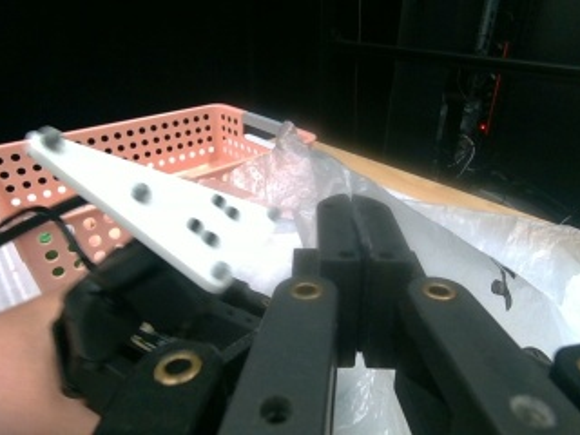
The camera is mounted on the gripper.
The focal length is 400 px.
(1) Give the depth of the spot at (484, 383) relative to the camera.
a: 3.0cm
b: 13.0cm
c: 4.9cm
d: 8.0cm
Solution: c
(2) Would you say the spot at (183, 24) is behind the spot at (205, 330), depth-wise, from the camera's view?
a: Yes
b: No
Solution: a
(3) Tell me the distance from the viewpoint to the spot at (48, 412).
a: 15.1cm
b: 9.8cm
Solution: a
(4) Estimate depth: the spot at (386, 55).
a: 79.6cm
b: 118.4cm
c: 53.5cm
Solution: b
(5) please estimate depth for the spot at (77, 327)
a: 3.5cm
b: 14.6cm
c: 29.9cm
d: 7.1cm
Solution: b
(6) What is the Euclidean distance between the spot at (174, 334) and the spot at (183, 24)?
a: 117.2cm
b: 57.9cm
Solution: a
